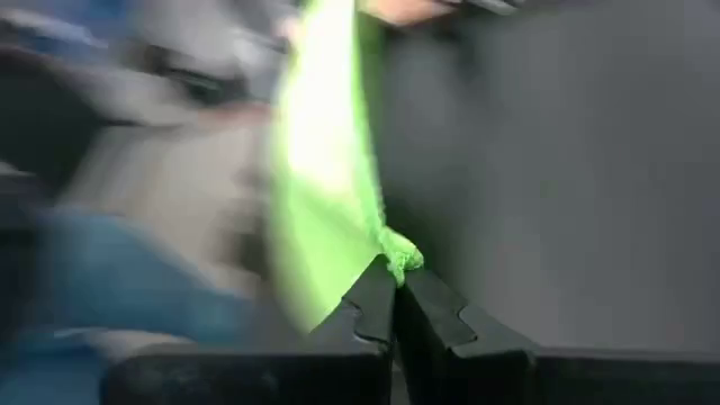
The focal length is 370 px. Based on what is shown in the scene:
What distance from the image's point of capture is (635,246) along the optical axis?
14.78 inches

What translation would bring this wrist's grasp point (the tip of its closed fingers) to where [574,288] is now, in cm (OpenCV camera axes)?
(20.9, 6.8, 26.4)

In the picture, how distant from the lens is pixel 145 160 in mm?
2122

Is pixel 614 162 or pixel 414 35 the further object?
pixel 414 35

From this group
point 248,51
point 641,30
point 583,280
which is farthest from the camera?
point 248,51

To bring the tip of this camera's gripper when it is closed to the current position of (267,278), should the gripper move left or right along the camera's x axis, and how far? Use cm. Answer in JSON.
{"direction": "left", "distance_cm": 13.9}

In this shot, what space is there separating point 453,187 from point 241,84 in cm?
54.1

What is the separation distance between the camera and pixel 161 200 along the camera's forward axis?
183.2 centimetres

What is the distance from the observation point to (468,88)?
0.576 m

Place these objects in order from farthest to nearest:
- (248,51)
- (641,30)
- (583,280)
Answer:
(248,51) > (641,30) > (583,280)

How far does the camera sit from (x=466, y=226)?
0.448 metres

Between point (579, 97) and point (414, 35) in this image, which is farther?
point (414, 35)

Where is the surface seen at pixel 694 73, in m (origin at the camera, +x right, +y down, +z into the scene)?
(0.428, -0.168, 0.463)

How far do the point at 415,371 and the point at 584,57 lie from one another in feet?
2.008

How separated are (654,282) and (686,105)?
246 mm

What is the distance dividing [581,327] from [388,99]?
0.435 m

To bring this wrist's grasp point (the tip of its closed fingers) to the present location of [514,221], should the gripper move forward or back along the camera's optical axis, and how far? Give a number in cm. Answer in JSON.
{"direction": "forward", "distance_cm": 32.4}

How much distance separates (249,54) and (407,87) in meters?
0.344

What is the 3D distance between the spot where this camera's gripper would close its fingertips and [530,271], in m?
0.340

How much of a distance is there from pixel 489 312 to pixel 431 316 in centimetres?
35.5

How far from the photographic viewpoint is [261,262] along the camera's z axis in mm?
516

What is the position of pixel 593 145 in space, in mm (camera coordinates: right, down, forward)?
(291, -73, 453)

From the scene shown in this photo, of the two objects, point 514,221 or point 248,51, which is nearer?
point 514,221

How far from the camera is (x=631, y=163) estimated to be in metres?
0.425

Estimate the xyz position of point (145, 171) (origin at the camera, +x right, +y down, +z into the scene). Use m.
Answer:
(-1.226, -0.186, 2.058)

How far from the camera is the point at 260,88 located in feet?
2.395

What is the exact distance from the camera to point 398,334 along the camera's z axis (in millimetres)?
91
